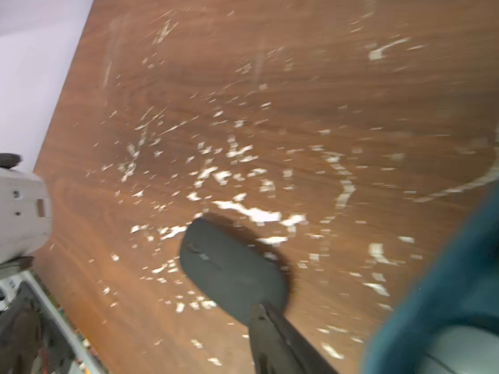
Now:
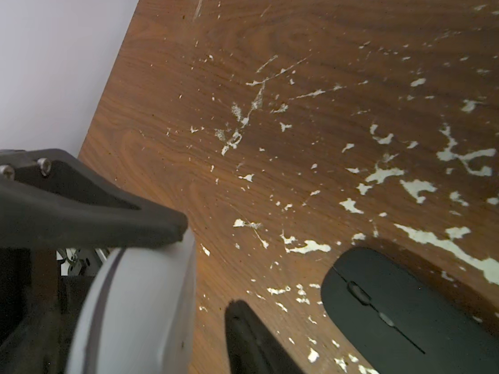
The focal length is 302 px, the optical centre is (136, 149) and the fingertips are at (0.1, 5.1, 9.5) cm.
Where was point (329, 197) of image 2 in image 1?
[182, 194]
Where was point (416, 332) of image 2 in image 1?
[217, 258]
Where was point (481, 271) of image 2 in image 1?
[250, 216]
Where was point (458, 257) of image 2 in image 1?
[241, 211]
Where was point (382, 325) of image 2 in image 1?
[203, 261]
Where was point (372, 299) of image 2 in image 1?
[198, 248]
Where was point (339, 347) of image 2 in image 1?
[193, 294]
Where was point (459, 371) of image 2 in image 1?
[236, 273]
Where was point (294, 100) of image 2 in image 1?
[162, 134]
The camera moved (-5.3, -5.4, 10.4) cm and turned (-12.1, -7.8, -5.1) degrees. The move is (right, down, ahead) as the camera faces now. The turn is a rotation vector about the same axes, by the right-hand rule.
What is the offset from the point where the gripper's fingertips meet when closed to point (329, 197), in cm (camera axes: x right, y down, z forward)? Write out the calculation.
Match in image 1: (182, 194)
Lens distortion: small
Corrected for the turn = (182, 194) rotated by (12.1, 7.8, 5.1) degrees = (223, 136)
Parallax in x = 223 - 329 = -106 px
Pixels from centre = 223 - 136 = 87 px
Depth = (focal length · move right - pixels from centre · move ahead) / parallax = (302 · (-5.3) - 87 · 10.4) / (-106) = (-1600.6 - 904.8) / (-106) = -2505.4 / (-106) = 23.6 cm
Right of the camera ≈ 15.0 cm
Down from the camera ≈ 3.5 cm
Offset = (right, down, depth) - fingertips = (15.0, 3.5, 23.6) - (0.1, 5.1, 9.5) = (14.9, -1.6, 14.1) cm
Would the fingertips close on that exact spot? no
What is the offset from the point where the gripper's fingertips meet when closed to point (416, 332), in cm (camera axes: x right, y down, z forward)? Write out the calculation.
Match in image 1: (217, 258)
Lens distortion: small
Corrected for the turn = (217, 258) rotated by (12.1, 7.8, 5.1) degrees = (250, 202)
Parallax in x = 250 - 416 = -166 px
Pixels from centre = 250 - 136 = 114 px
Depth = (focal length · move right - pixels from centre · move ahead) / parallax = (302 · (-5.3) - 114 · 10.4) / (-166) = (-1600.6 - 1185.6) / (-166) = -2786.2 / (-166) = 16.8 cm
Right of the camera ≈ 15.5 cm
Down from the camera ≈ 9.5 cm
Offset = (right, down, depth) - fingertips = (15.5, 9.5, 16.8) - (0.1, 5.1, 9.5) = (15.4, 4.4, 7.3) cm
Would the fingertips close on that exact spot? no
